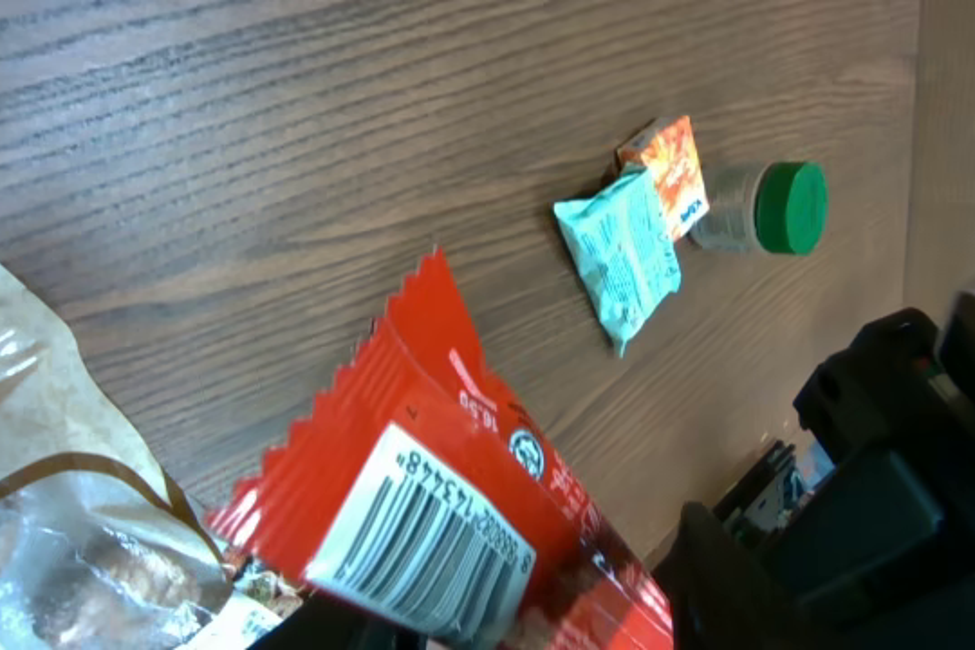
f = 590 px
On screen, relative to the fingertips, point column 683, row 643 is lower.
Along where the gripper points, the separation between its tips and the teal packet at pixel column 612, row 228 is 28 cm.
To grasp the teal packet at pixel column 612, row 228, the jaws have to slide right.
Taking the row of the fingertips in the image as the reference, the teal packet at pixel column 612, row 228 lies above it.
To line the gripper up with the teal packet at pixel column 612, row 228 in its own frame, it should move 4 cm right and 3 cm down.
